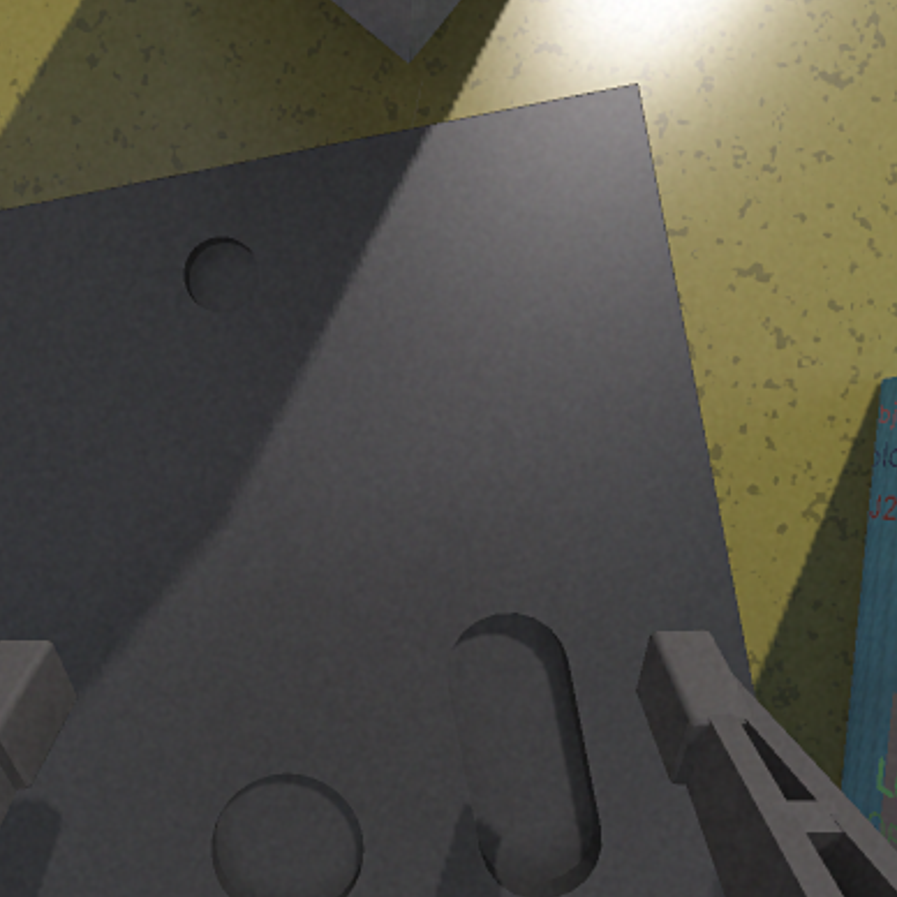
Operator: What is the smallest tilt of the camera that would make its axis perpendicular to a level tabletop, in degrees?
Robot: ~6 deg
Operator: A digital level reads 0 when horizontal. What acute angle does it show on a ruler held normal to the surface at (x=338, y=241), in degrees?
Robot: ~90 deg
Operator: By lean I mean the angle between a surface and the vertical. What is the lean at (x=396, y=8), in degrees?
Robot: ~0 deg
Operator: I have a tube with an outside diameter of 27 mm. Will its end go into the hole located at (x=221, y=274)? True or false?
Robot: false
